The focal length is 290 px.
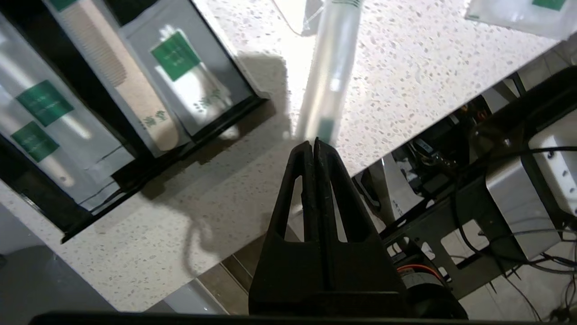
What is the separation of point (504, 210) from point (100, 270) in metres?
0.479

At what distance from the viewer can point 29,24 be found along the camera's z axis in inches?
8.80

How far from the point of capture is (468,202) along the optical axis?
0.376 meters

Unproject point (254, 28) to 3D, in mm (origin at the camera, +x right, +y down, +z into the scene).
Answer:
(-29, -117, 250)

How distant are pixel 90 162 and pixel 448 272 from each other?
0.452 meters

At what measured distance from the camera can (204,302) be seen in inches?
23.87

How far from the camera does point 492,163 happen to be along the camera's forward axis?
378 millimetres

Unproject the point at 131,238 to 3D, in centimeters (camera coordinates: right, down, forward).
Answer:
(-15.8, 7.4, 29.5)

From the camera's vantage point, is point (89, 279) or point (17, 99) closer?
point (17, 99)

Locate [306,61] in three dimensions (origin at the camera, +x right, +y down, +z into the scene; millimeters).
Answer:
(15, -91, 256)

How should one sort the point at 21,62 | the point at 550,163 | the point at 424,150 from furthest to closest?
the point at 424,150, the point at 550,163, the point at 21,62

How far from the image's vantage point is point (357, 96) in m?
0.265

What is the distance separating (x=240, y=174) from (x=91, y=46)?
0.519ft

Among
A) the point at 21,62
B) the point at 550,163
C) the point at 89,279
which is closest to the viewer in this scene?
the point at 21,62

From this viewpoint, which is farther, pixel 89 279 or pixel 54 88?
pixel 89 279

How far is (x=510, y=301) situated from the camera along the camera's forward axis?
4.626ft

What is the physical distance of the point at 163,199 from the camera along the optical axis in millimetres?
285

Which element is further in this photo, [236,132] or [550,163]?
[550,163]

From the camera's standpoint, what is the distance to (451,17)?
0.250 meters

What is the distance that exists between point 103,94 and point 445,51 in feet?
0.967

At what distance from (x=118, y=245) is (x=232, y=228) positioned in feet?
0.384

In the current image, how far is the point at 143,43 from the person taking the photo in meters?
0.232

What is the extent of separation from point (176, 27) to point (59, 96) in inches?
4.35
